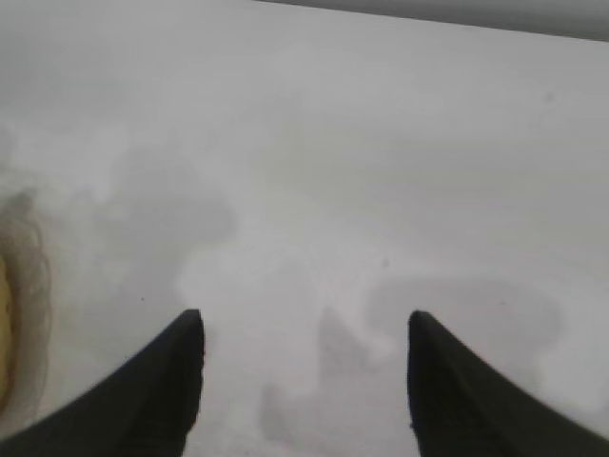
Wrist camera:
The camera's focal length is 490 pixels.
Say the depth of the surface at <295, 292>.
0.303 meters
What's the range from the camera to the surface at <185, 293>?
0.326 meters
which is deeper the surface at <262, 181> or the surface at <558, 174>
the surface at <262, 181>
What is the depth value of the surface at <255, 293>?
0.311 meters
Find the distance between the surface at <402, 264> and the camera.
0.290 meters
